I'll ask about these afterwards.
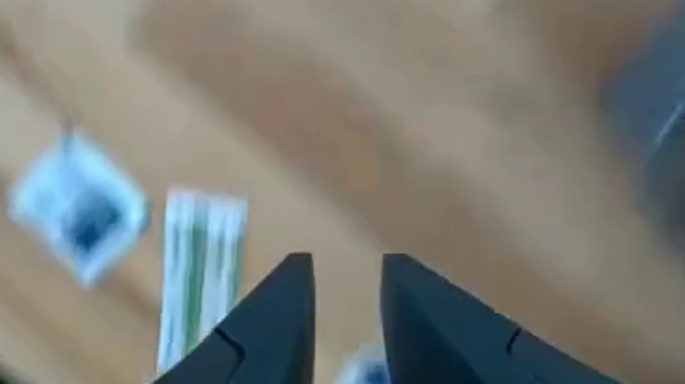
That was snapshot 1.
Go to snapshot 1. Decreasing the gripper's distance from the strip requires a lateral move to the left.
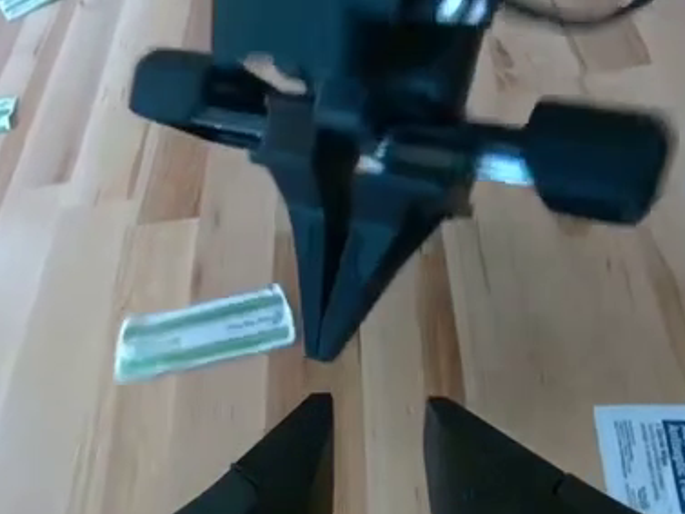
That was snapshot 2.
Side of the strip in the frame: left.
